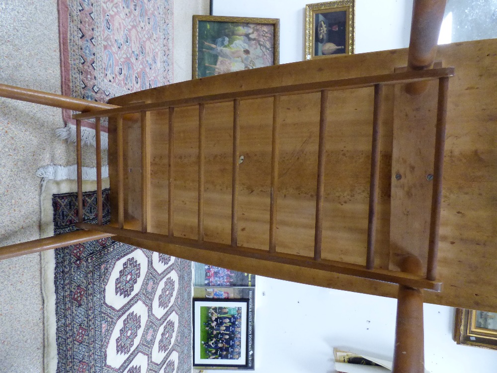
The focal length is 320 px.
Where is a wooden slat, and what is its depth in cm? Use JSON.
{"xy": [278, 91], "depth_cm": 59.2}
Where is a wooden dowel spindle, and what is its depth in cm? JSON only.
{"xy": [437, 177], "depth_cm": 49.6}
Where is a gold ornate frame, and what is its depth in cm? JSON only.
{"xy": [231, 20], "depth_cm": 175.6}
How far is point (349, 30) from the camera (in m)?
1.666
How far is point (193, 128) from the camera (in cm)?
82.0
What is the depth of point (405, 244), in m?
0.602
